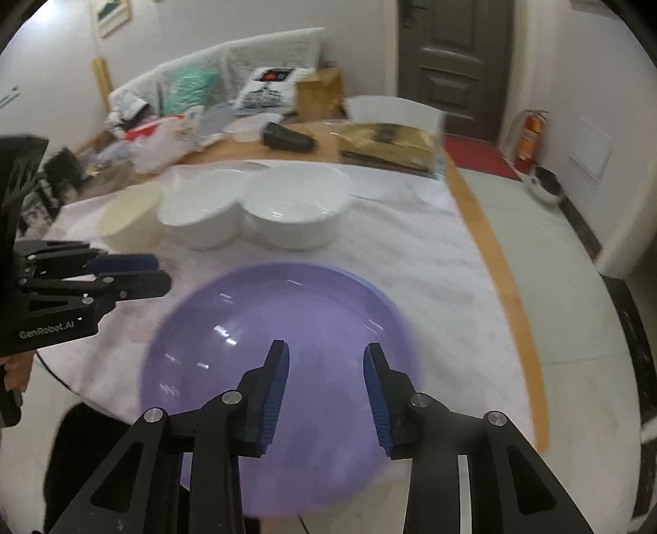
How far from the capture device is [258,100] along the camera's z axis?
121.1 cm

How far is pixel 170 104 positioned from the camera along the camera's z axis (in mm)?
1339

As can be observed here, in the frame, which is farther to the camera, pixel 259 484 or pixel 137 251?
pixel 137 251

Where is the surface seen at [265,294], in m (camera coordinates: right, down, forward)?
(-0.058, 0.025, 0.237)

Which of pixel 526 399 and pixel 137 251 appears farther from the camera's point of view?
pixel 137 251

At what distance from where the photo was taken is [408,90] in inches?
61.91

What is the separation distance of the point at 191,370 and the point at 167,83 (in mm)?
2064

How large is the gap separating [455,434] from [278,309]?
0.19 metres

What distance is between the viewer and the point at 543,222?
42.00 inches

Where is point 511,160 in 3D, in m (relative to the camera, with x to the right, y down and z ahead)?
(1.377, -0.822, 1.531)

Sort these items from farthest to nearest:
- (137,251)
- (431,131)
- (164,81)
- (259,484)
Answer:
(164,81), (431,131), (137,251), (259,484)

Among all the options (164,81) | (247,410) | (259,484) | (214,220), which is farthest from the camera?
(164,81)

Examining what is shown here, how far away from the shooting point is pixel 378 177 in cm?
37.0

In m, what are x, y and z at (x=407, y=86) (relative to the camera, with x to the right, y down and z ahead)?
(0.582, -1.326, 1.549)

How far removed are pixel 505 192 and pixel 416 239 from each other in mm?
1385

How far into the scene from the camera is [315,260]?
0.920ft

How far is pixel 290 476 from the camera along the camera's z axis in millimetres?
139

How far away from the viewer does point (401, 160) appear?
0.36 metres

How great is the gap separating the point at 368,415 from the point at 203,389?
0.437ft

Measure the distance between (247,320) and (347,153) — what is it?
1.020 feet

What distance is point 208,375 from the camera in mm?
191

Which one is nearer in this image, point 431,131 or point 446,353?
point 446,353

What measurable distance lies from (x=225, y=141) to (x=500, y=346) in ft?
2.24
